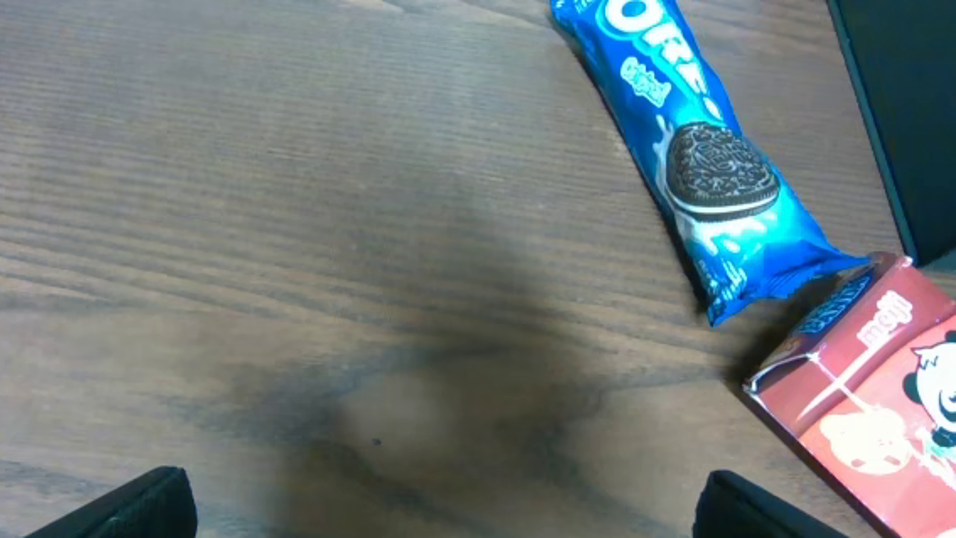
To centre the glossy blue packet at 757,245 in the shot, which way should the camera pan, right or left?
Right

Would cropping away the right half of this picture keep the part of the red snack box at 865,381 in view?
No

